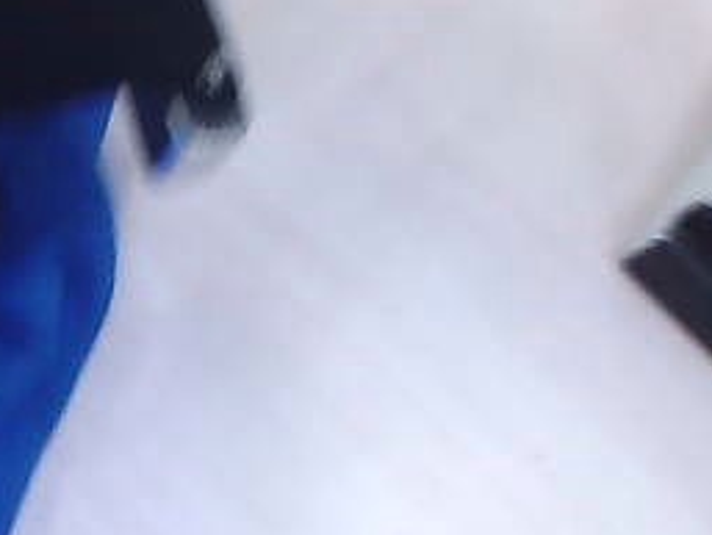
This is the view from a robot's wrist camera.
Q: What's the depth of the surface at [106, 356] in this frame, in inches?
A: 16 inches
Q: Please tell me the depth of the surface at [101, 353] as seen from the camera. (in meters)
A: 0.40 meters
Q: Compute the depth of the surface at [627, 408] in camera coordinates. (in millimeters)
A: 467 millimeters
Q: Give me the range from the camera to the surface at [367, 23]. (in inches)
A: 19 inches
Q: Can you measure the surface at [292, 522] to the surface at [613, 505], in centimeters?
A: 12 centimeters
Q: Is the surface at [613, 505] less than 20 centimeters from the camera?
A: No
